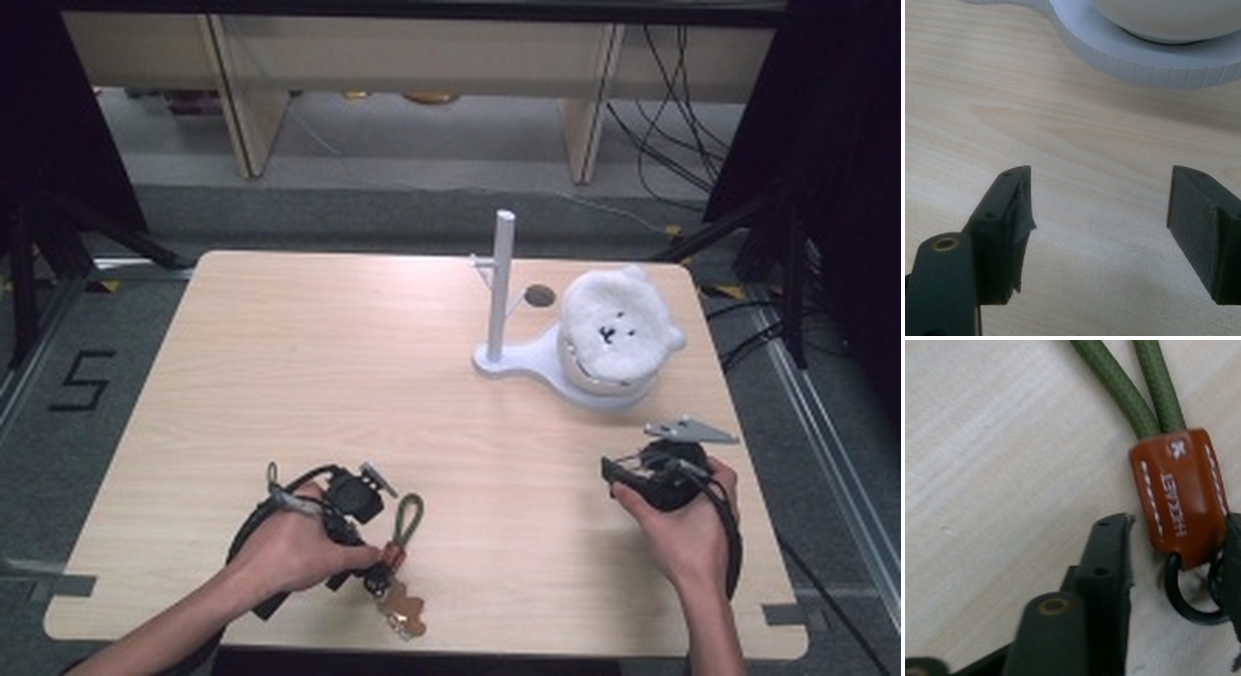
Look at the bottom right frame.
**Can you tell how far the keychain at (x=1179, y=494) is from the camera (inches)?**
Around 4.0 inches.

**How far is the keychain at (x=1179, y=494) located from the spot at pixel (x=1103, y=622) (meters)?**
approx 0.046 meters

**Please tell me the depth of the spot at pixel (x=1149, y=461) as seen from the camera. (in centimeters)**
Roughly 10.2 centimeters.

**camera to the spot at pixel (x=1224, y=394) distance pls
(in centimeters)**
Looks like 11.2 centimeters.

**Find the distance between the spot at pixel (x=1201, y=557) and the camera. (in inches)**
Looks like 3.6 inches.

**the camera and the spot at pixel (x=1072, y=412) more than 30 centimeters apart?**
no

